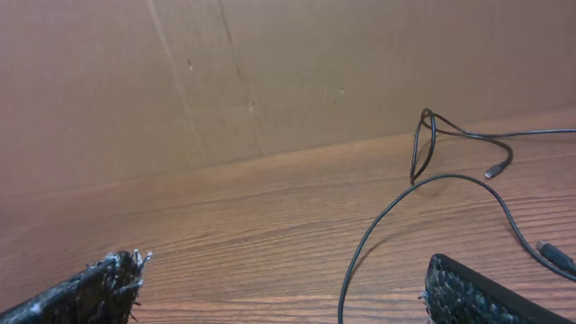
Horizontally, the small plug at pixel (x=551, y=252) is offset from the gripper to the right.
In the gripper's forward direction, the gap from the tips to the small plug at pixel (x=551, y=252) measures 14.1cm.
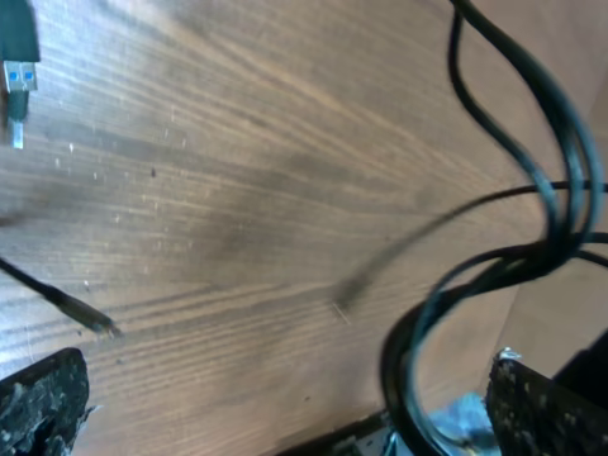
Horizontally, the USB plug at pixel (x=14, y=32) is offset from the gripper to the left.
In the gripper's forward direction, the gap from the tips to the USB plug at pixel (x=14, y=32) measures 12.4cm.
